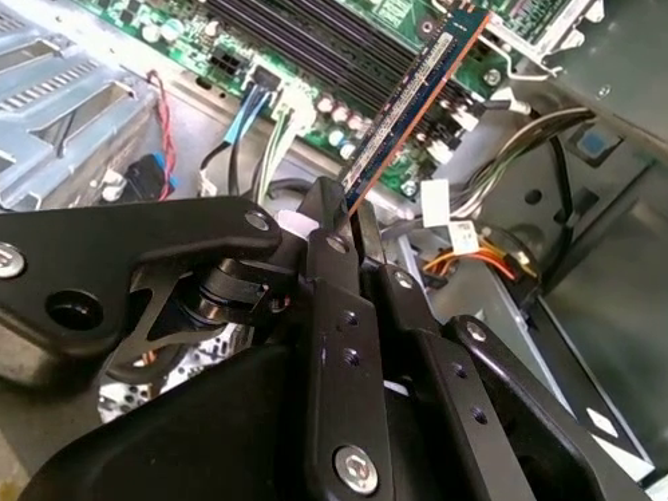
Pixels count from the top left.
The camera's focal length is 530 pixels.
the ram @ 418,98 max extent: 2 in
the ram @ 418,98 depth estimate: 5 in
